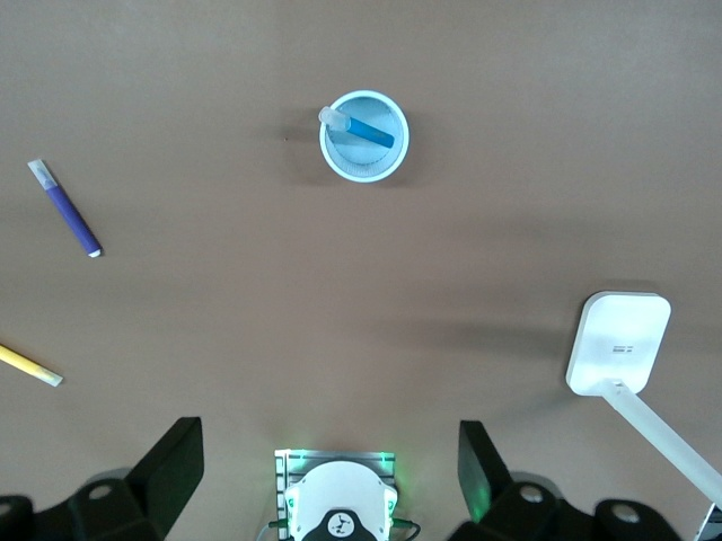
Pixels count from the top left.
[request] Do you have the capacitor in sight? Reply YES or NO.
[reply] NO.
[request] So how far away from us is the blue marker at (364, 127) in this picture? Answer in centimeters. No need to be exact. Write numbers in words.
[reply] Forty-seven centimetres.
